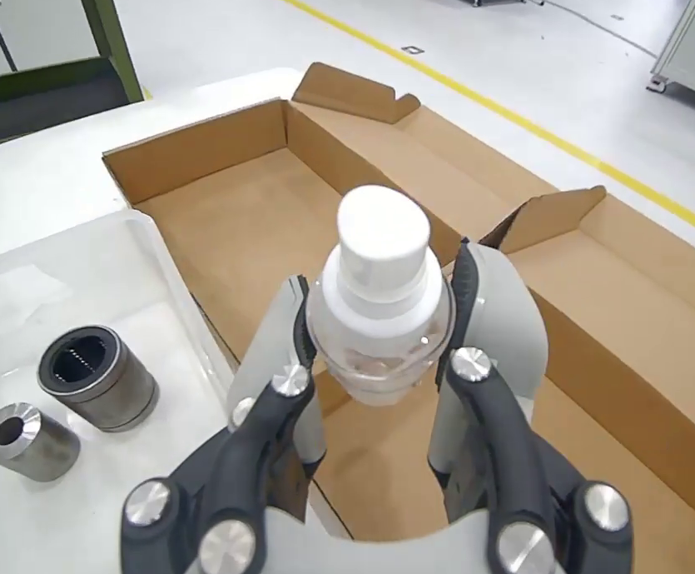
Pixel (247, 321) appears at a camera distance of 37 cm.
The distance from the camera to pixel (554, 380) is 32 cm.
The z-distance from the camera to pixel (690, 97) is 202 cm.
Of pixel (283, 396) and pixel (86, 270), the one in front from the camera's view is pixel (283, 396).
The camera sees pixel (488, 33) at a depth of 246 cm.
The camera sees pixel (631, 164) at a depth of 156 cm.
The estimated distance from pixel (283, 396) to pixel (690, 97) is 301 cm.
